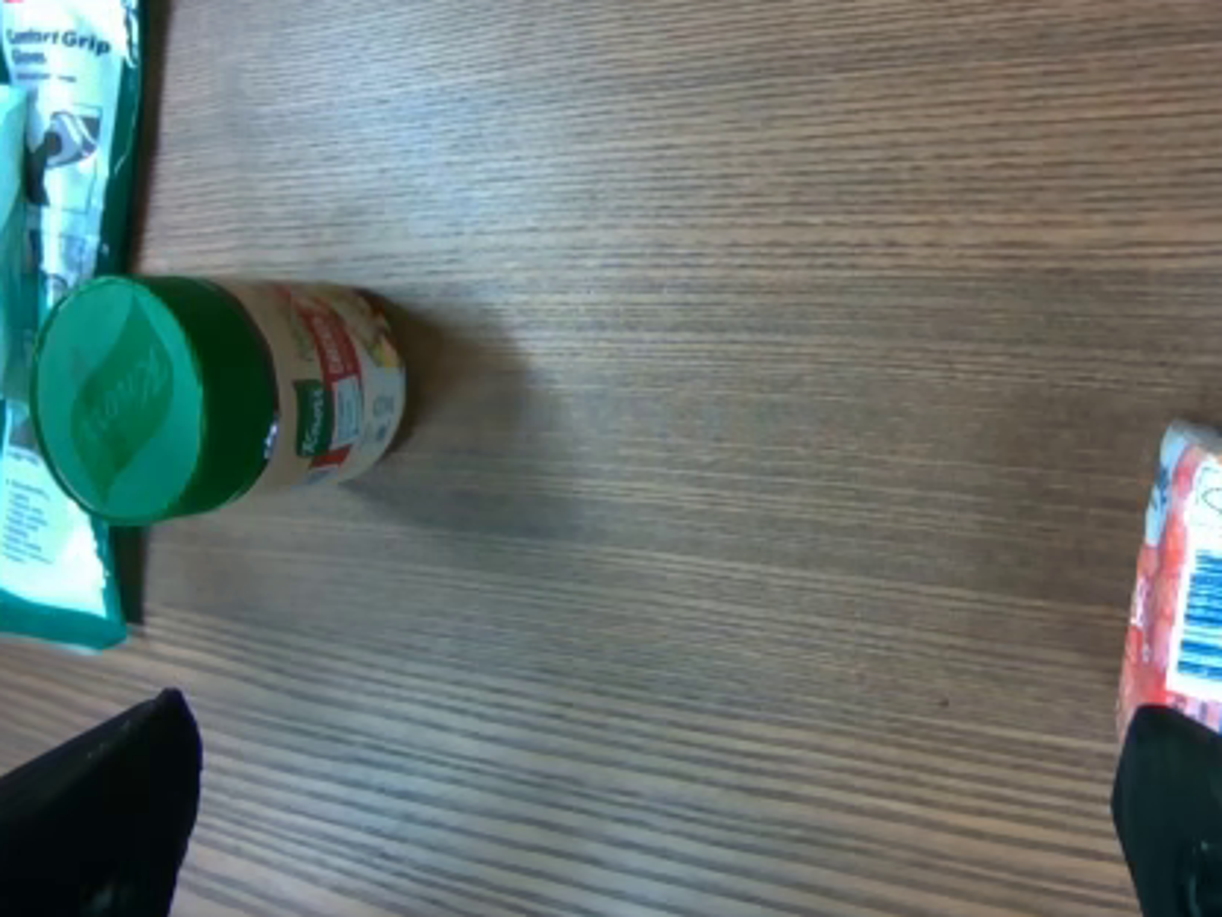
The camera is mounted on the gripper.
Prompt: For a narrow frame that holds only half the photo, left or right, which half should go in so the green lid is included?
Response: left

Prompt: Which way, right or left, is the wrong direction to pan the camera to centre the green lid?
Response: right

